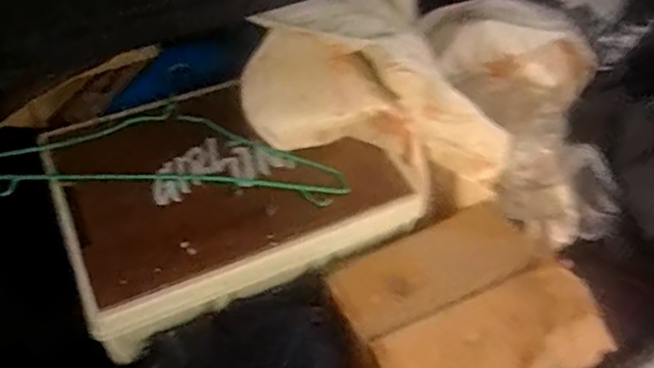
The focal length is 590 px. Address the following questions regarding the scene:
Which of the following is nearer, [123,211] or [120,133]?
[123,211]

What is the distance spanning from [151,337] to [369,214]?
29.8 centimetres

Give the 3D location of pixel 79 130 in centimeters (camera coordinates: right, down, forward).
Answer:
(-32.1, -7.0, 74.3)

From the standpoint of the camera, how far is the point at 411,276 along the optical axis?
728 millimetres

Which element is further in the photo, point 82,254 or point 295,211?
point 295,211

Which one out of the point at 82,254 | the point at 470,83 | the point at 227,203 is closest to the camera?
the point at 82,254

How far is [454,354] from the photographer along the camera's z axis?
26.27 inches

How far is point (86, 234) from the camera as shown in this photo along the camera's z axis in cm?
65.1

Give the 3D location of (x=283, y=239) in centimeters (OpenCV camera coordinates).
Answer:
(-5.1, 6.4, 68.3)

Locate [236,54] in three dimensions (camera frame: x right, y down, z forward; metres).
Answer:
(-0.127, -0.183, 0.820)

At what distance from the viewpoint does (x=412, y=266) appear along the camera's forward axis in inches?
29.01

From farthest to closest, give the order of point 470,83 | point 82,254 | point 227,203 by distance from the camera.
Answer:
point 470,83 → point 227,203 → point 82,254

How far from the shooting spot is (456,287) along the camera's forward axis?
723 millimetres

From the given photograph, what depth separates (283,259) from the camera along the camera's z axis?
2.255 feet

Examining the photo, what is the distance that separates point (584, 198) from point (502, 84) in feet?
0.655

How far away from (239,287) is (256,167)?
15.4cm

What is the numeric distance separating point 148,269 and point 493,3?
2.069ft

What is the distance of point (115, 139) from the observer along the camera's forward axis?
743 mm

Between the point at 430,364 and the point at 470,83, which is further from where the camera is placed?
the point at 470,83

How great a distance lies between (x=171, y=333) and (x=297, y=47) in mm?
368

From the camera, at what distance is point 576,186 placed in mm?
854

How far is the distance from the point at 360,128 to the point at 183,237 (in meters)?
0.252

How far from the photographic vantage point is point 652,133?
942mm
